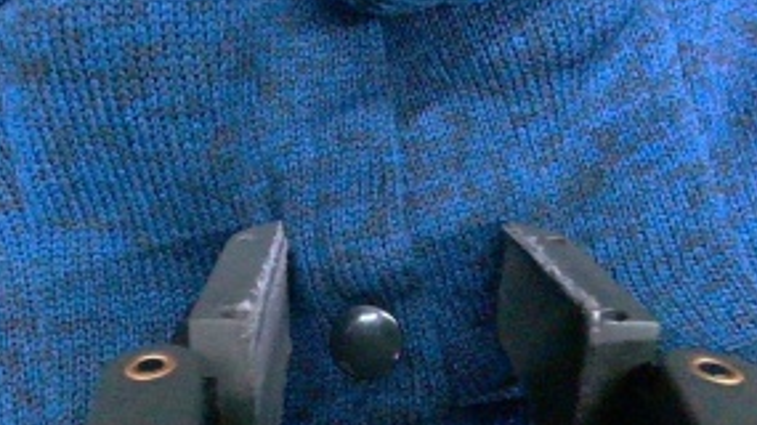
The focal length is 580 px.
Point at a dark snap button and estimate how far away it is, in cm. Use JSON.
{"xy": [367, 343], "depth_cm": 9.2}
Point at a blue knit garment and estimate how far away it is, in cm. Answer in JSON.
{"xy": [184, 115], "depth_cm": 9.8}
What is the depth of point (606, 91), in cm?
10.8
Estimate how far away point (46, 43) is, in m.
0.09
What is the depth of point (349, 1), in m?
0.10
